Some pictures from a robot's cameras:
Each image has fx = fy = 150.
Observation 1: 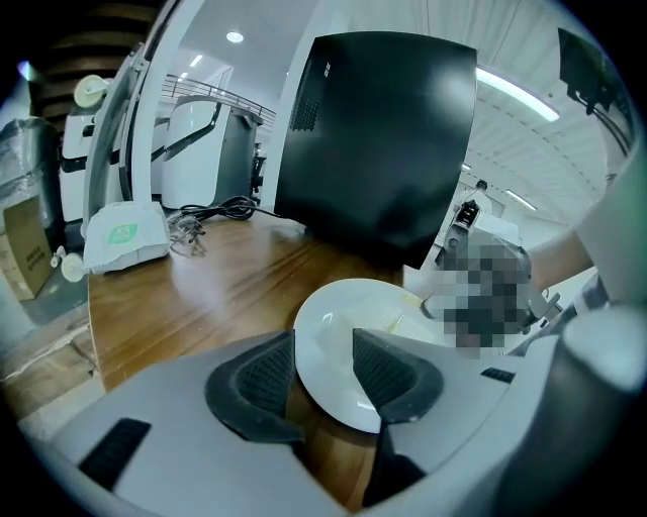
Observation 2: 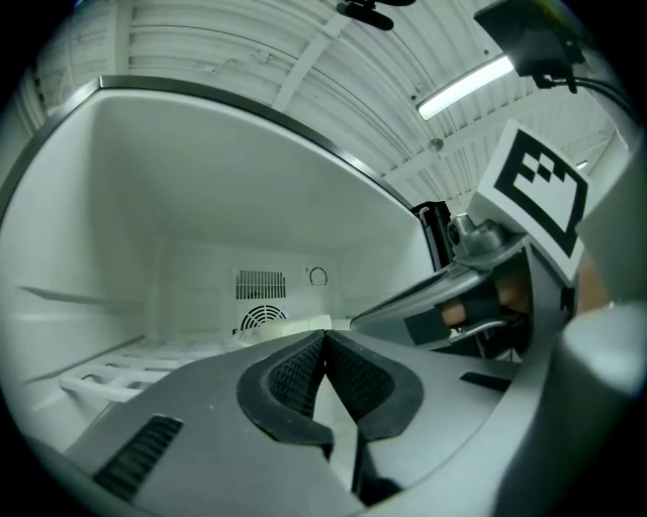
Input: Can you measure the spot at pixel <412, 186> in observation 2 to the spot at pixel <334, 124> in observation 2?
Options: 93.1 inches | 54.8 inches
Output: 93.1 inches
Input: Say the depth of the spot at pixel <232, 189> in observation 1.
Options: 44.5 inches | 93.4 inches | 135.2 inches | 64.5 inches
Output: 44.5 inches
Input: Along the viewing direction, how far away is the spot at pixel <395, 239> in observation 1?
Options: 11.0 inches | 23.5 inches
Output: 11.0 inches
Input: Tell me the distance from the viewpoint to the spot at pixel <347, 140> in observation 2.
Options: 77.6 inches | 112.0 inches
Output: 77.6 inches
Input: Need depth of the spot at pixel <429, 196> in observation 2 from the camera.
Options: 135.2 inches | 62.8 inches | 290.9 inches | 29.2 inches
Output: 135.2 inches
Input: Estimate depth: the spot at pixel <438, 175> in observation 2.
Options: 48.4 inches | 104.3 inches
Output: 104.3 inches
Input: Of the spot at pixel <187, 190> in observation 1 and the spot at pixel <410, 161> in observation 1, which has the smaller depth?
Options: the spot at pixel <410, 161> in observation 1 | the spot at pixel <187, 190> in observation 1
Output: the spot at pixel <410, 161> in observation 1
